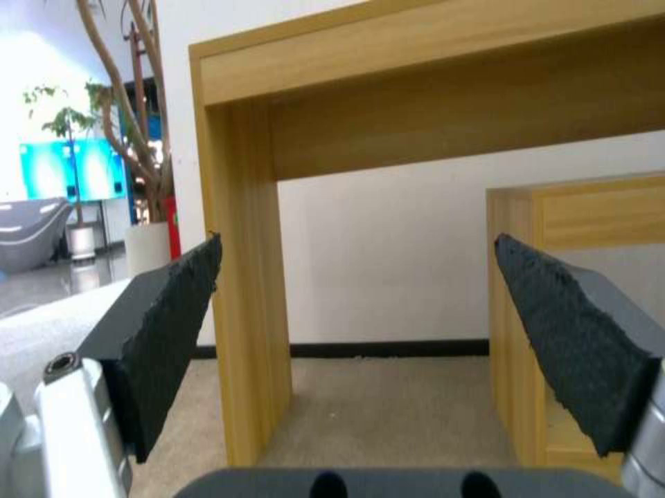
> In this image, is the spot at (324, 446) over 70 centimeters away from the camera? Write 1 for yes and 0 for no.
1
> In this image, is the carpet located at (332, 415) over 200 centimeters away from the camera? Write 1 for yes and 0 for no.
0
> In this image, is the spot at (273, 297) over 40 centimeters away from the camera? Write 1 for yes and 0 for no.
1
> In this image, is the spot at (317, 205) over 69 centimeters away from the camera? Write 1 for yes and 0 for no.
1
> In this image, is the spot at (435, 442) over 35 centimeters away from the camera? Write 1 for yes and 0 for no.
1
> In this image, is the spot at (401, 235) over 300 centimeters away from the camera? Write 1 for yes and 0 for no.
0
